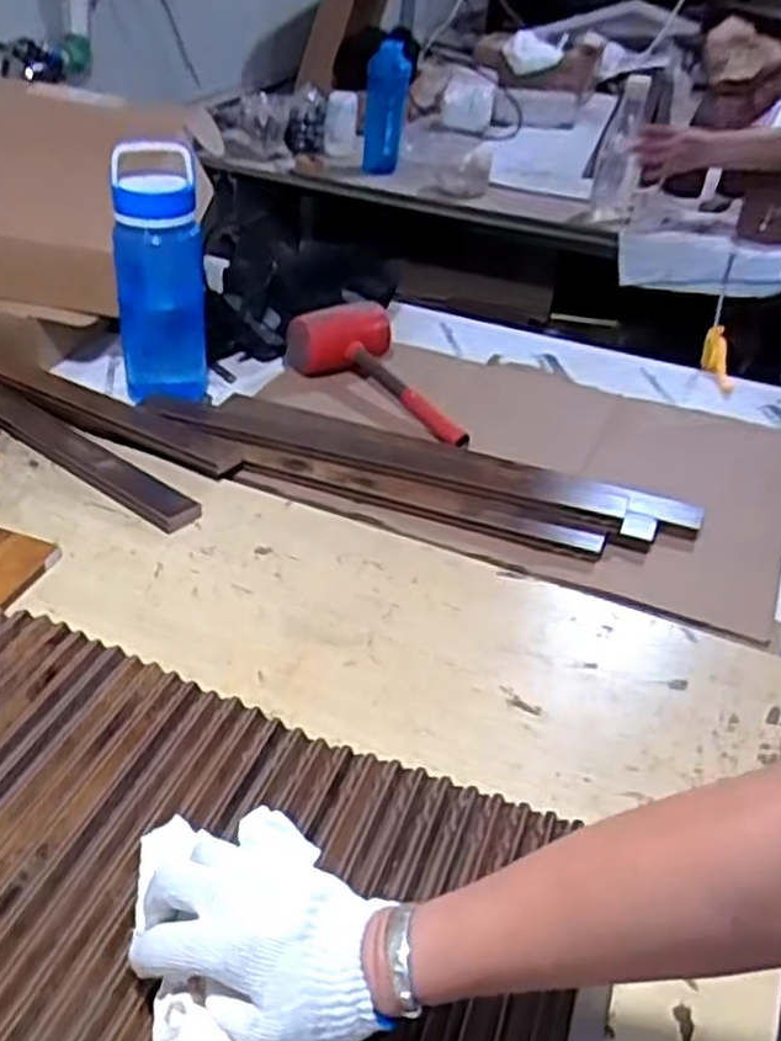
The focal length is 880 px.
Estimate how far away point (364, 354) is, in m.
1.045
